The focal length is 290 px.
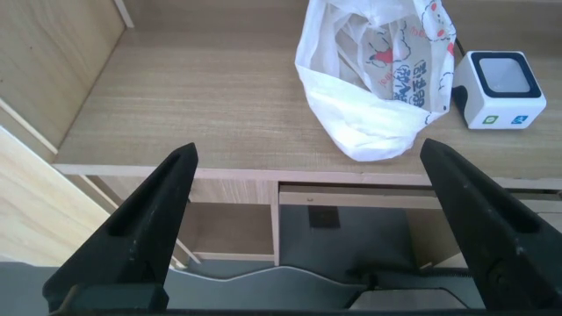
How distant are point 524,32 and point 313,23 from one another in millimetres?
511

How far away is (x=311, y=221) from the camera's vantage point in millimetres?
1104

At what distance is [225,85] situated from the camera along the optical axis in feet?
1.603

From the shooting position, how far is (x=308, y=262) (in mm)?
1023

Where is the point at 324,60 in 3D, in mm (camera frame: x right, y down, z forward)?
(71, -169, 468)

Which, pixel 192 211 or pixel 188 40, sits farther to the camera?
pixel 192 211

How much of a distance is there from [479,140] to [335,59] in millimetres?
261

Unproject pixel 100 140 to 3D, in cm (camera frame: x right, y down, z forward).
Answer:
(-26.6, -3.4, 42.0)

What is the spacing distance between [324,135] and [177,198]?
34.8 cm

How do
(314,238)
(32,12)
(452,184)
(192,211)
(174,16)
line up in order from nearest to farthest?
1. (452,184)
2. (32,12)
3. (174,16)
4. (192,211)
5. (314,238)

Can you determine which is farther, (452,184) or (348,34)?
(348,34)

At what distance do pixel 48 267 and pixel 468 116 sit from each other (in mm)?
1375

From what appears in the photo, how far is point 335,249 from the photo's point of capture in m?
1.047

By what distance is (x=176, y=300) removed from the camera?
0.947 metres

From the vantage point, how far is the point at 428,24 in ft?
1.504

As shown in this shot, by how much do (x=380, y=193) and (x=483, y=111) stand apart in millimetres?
194

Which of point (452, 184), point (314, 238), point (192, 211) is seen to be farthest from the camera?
point (314, 238)

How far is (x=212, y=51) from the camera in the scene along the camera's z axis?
1.763 feet

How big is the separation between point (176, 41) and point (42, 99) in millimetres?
254

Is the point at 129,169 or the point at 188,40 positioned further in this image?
the point at 188,40

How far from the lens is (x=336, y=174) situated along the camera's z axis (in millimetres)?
403

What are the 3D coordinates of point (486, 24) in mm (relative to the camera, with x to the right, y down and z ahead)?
(449, -306, 620)

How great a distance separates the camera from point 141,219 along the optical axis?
0.088m
